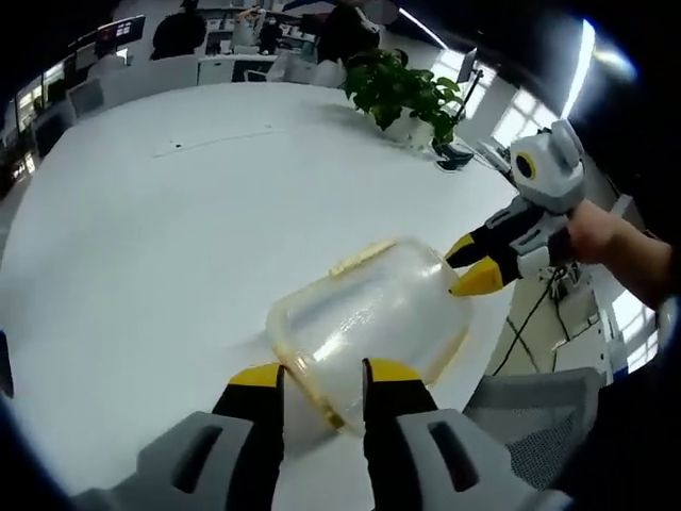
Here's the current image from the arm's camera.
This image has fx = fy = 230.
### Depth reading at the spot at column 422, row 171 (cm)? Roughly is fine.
Seen from the camera, the spot at column 422, row 171 lies at a depth of 54 centimetres.

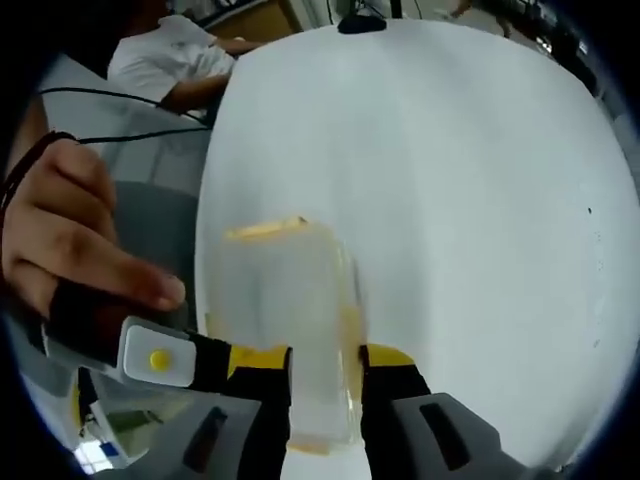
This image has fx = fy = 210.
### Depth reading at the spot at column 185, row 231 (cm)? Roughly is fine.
Seen from the camera, the spot at column 185, row 231 lies at a depth of 26 centimetres.

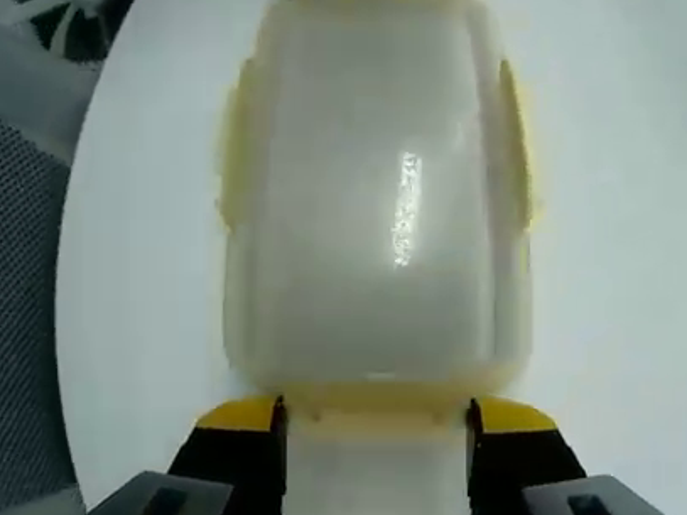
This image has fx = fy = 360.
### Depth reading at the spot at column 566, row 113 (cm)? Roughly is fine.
Seen from the camera, the spot at column 566, row 113 lies at a depth of 13 centimetres.

